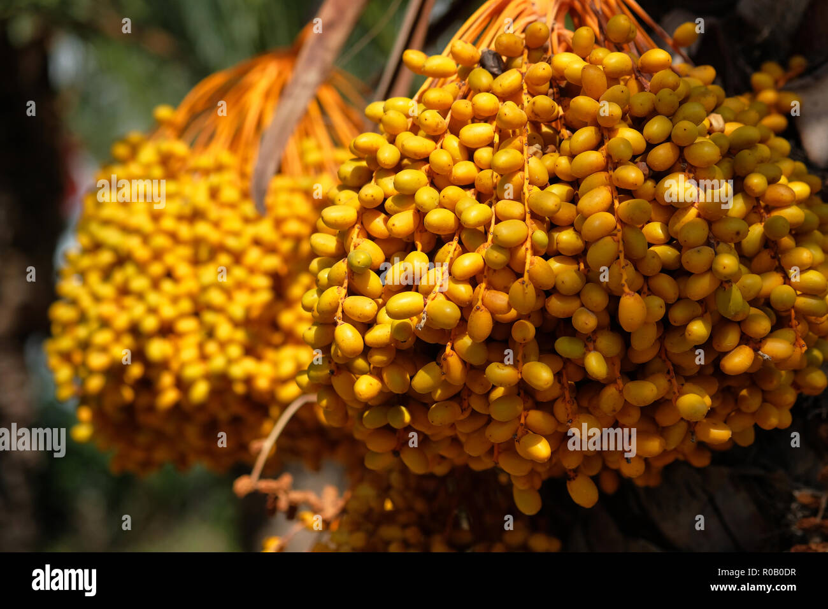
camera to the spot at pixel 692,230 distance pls 71.0 cm
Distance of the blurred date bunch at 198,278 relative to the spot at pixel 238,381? 10.8 cm
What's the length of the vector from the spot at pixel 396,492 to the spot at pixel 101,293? 33.7 cm
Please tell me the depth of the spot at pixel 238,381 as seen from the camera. 97.1 cm
